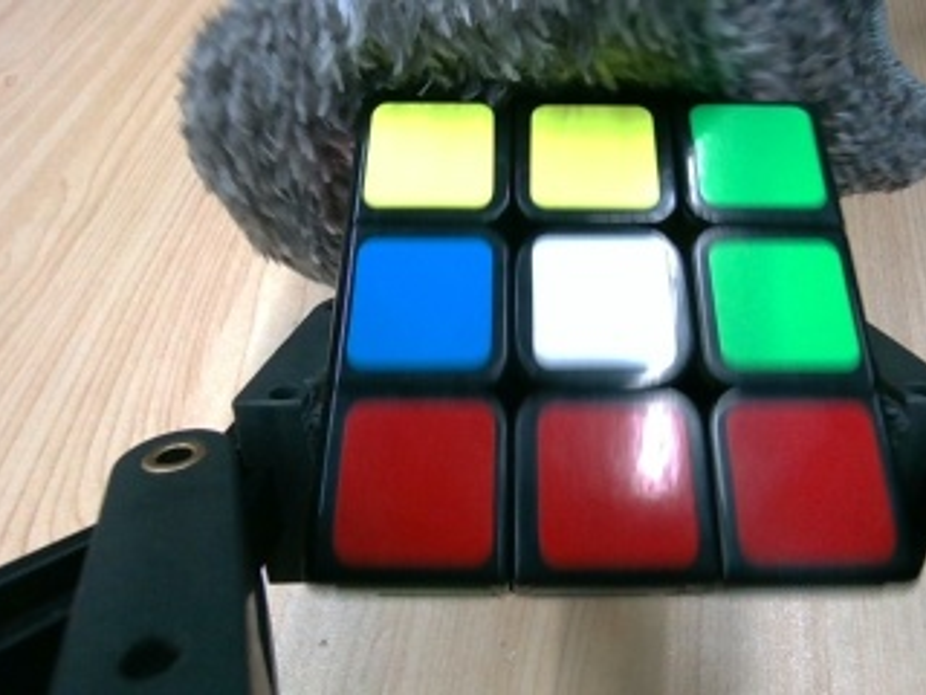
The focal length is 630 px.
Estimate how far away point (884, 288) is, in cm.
18.5
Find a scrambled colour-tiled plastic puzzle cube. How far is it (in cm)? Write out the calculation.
Position in the image: (600, 334)
Endpoints: (331, 346), (866, 346)
Span in the image = 866 - 331 = 535 px
Physical span ≈ 6.3 cm
Distance = focal length × physical span / span in the image = 630 × 6.3 / 535 = 7.4 cm
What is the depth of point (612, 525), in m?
0.066
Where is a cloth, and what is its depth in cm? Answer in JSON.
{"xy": [267, 117], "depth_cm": 10.0}
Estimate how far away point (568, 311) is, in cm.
7.5
